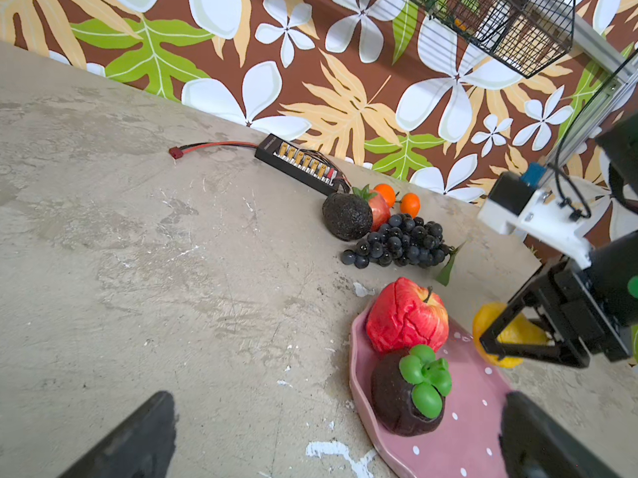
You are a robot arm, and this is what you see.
- When the red apple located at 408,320 is moved over to the dark fruit located at 345,211, does it end up farther from the camera or closer to it?
- Farther.
- Relative position in the image: is the pink polka-dot fruit bowl located at 448,463 right or left of the dark fruit located at 345,211?
- Right.
- From the camera's viewpoint, does the dark fruit located at 345,211 sit closer or farther than the pink polka-dot fruit bowl located at 448,463?
- Farther.
